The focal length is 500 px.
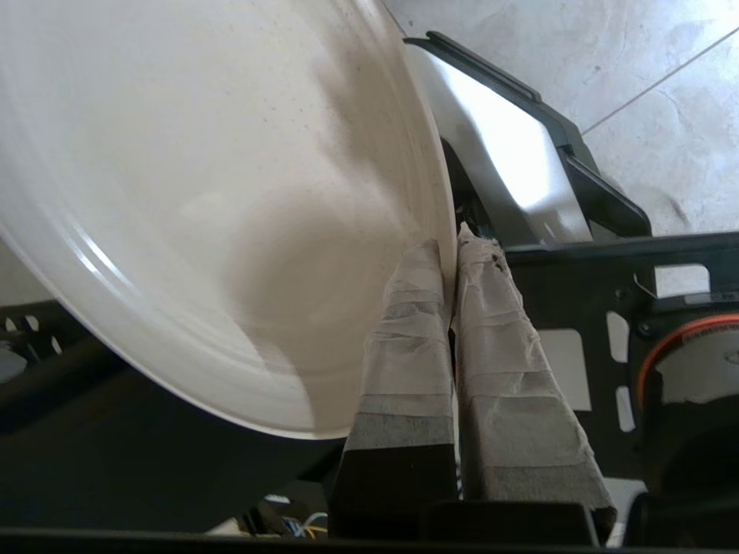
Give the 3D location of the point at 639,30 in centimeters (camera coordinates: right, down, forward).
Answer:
(32.5, -29.8, 56.9)

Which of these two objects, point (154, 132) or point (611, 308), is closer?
point (154, 132)

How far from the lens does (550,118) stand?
451 mm

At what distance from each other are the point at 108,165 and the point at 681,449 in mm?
251

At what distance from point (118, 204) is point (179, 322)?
2.16 inches

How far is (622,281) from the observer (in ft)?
0.83

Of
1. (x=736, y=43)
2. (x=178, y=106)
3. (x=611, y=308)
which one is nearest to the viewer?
(x=178, y=106)

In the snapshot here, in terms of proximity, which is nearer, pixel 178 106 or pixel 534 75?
pixel 178 106

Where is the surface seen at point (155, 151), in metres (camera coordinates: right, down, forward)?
(-0.083, -0.049, 0.199)

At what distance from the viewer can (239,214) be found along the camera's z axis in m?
0.21

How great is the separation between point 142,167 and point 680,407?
237 mm

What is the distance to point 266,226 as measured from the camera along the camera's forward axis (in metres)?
0.21

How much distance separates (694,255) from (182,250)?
24.4 cm

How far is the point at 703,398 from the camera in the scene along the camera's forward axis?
18.4 cm

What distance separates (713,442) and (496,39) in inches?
23.91

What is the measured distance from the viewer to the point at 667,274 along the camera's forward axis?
24.8 centimetres

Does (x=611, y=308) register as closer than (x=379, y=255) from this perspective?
No

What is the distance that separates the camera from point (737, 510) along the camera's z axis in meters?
0.14

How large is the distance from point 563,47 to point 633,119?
0.427 ft

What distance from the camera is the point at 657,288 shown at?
0.834ft

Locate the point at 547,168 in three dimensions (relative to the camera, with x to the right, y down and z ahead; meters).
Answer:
(0.169, -0.103, 0.458)

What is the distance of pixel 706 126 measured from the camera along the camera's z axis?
1.882ft

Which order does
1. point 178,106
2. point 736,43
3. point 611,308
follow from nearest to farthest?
point 178,106
point 611,308
point 736,43
